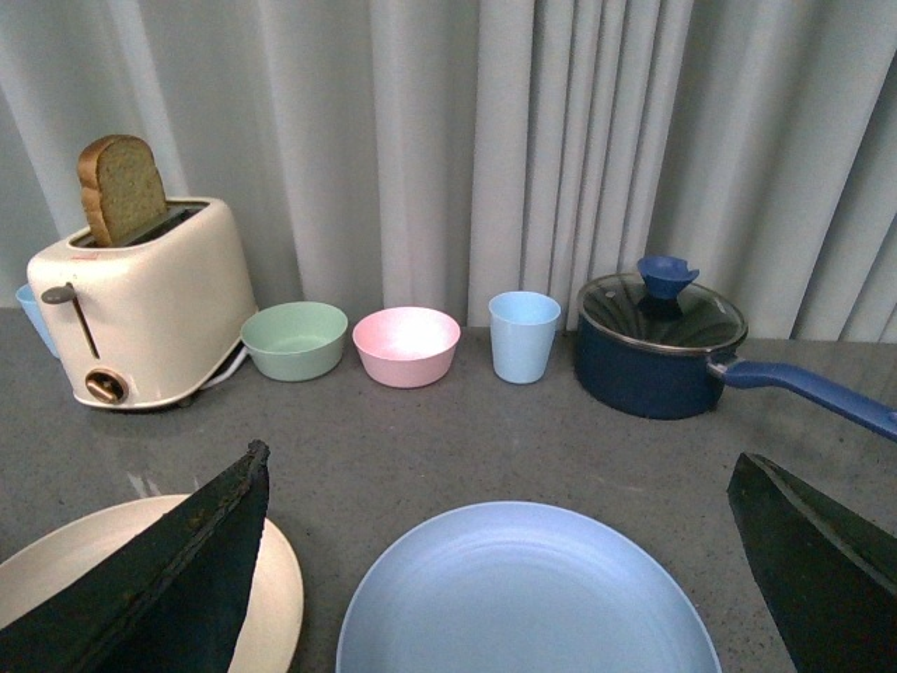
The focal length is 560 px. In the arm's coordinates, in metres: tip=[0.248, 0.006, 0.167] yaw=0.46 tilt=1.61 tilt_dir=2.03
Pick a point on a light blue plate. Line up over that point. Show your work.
Light blue plate: at (527, 596)
Where the gripper would land: below the image
Offset right in the image ≈ 0.038 m
Offset up in the image ≈ 0.178 m
Image right, in the arm's axes = (cos(yaw), sin(yaw)) = (cos(0.46), sin(0.46)) = (0.896, 0.444)
Image up, in the arm's axes = (-sin(yaw), cos(yaw)) = (-0.444, 0.896)
Move = offset right × image right + offset up × image up = 0.038 × (0.896, 0.444) + 0.178 × (-0.444, 0.896) = (-0.045, 0.176) m
New position = tip + move = (0.248, 0.006) + (-0.045, 0.176) = (0.203, 0.182) m
Length of the move = √((-0.045)² + 0.176²) = 0.182 m
Lined up before the move (within 0.02 m)? 0.182 ≥ 0.02, so no
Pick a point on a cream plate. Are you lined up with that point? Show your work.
Cream plate: at (56, 575)
Where the gripper would land: below the image
Offset right in the image ≈ -0.282 m
Offset up in the image ≈ 0.179 m
Image right, in the arm's axes = (cos(yaw), sin(yaw)) = (cos(0.46), sin(0.46)) = (0.896, 0.444)
Image up, in the arm's axes = (-sin(yaw), cos(yaw)) = (-0.444, 0.896)
Move = offset right × image right + offset up × image up = -0.282 × (0.896, 0.444) + 0.179 × (-0.444, 0.896) = (-0.332, 0.035) m
New position = tip + move = (0.248, 0.006) + (-0.332, 0.035) = (-0.084, 0.041) m
Length of the move = √((-0.332)² + 0.035²) = 0.334 m
Lined up (within 0.02 m)? 0.334 ≥ 0.02, so no
